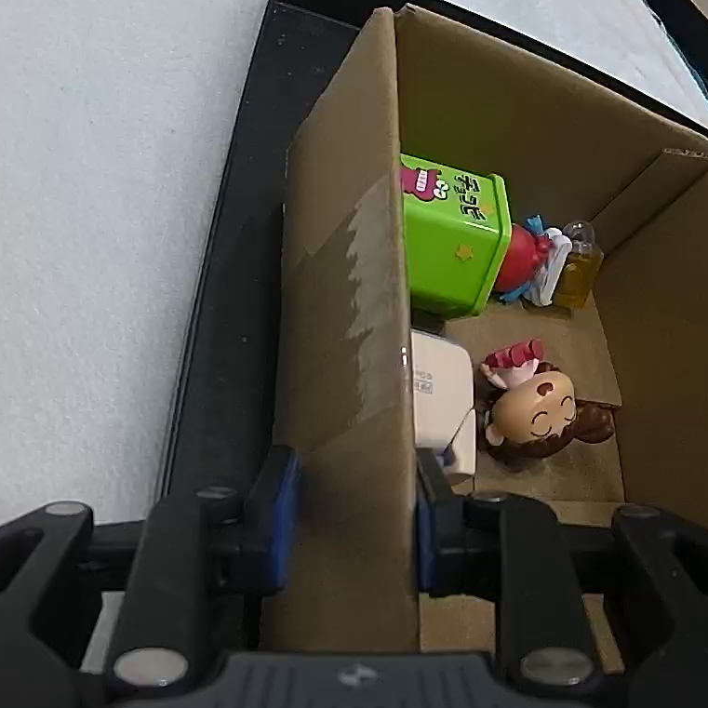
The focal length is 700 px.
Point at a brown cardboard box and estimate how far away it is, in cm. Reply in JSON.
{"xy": [685, 331], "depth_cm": 24.4}
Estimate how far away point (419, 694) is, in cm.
5.6
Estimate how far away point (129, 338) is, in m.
0.22
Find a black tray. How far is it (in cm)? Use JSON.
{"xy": [323, 0], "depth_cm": 34.1}
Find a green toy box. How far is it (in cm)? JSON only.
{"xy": [457, 219], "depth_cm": 22.2}
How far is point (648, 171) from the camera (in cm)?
25.0
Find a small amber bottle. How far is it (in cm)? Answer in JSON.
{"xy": [581, 264], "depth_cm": 27.6}
